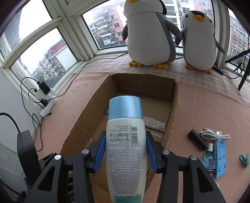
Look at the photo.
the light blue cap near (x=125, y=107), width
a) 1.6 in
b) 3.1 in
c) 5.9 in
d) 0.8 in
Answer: a
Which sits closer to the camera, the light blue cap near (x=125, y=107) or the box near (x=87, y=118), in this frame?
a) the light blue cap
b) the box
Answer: a
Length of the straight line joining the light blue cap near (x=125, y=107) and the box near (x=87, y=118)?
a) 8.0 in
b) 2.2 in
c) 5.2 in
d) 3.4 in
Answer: c
